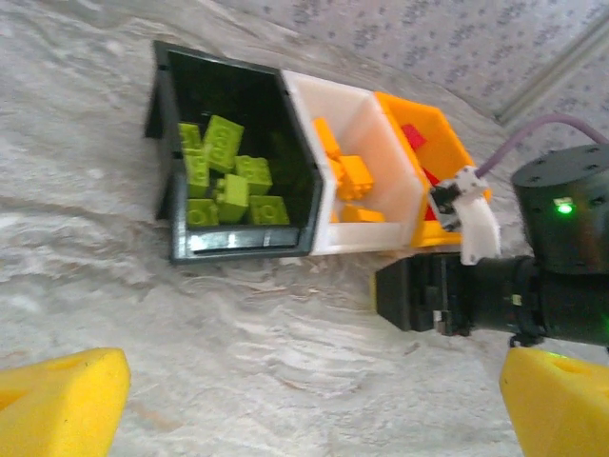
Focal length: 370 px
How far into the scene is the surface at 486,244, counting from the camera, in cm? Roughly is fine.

30

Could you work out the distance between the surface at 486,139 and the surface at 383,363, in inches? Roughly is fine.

22

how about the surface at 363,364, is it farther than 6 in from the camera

Yes

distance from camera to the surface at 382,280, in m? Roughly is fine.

0.33

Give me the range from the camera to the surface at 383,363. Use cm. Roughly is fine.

34

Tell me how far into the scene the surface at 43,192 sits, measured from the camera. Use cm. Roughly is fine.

28

